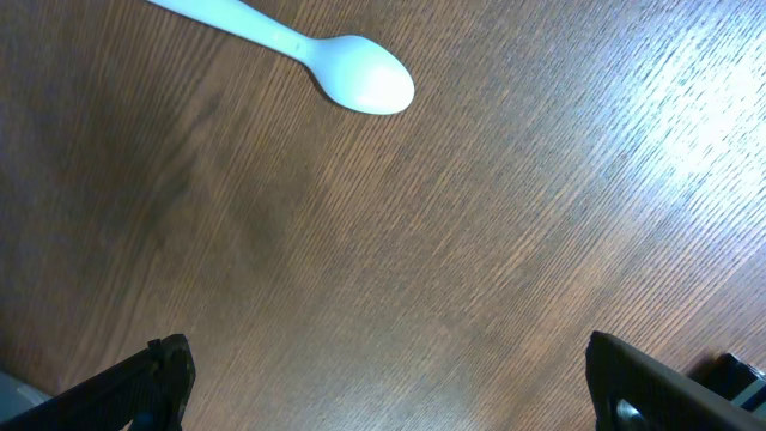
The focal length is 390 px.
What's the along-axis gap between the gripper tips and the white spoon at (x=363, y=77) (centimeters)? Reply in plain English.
Only counting the approach direction, the white spoon at (x=363, y=77) is forward of the fingertip plane by 12.8 cm.
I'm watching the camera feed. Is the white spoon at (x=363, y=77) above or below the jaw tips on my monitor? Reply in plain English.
In the picture, the white spoon at (x=363, y=77) is above the jaw tips.
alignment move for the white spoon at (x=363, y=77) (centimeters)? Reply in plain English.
In the plane normal to the approach direction, the tool must move to align with the white spoon at (x=363, y=77) by 0.9 cm left and 5.3 cm up.
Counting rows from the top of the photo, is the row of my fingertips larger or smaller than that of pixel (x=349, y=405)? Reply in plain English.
The row number is smaller for the fingertips.
